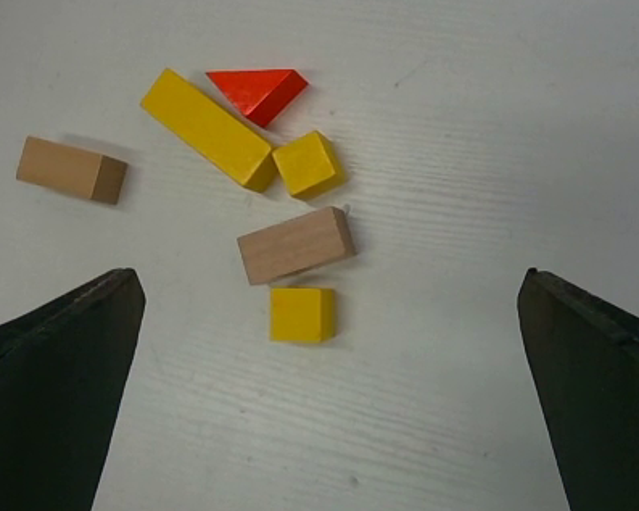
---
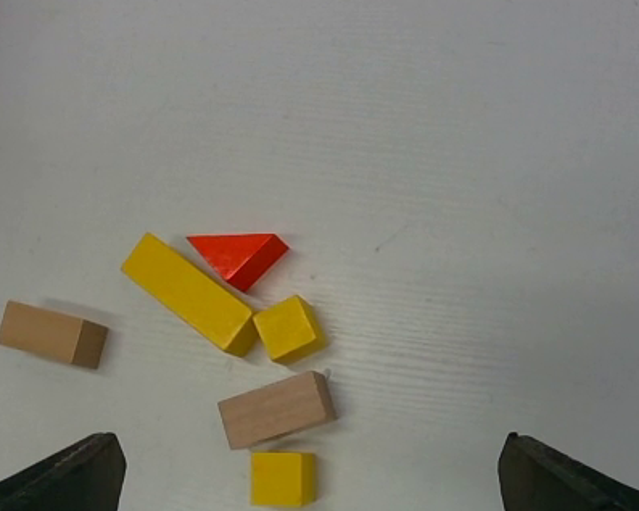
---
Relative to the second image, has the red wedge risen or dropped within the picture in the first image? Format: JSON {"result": "risen"}
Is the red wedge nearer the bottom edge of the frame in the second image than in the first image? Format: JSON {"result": "yes"}
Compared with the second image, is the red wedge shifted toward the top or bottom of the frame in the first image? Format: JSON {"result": "top"}
